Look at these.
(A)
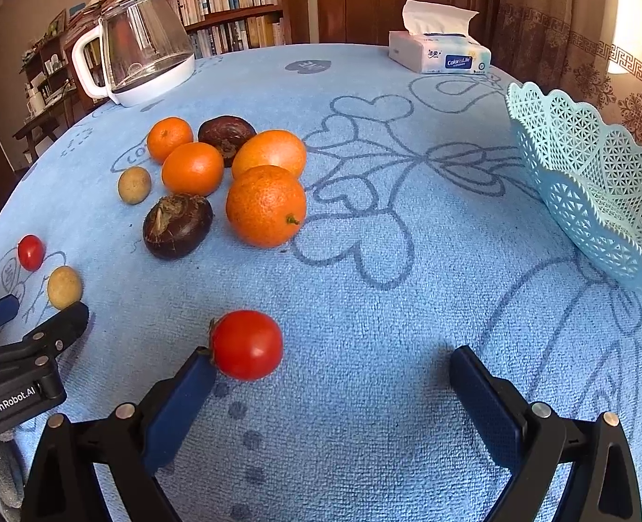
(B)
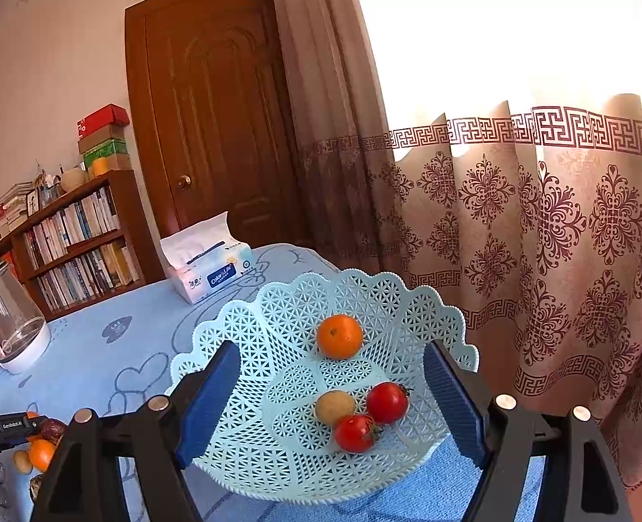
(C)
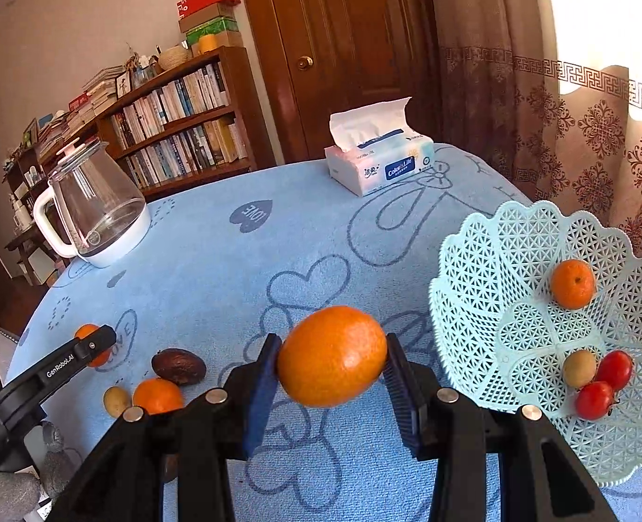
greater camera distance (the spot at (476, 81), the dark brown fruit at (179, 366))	spot at (476, 81)
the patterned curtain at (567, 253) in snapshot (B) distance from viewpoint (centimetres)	27
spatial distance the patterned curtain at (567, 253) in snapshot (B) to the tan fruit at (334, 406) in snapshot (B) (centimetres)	34
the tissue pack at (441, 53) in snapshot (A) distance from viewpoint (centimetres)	28
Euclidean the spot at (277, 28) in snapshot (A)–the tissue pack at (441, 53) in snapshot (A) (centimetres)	101
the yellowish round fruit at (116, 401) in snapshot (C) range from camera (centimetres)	17
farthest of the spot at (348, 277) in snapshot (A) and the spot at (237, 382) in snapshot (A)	spot at (348, 277) in snapshot (A)
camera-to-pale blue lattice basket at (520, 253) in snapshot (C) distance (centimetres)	20
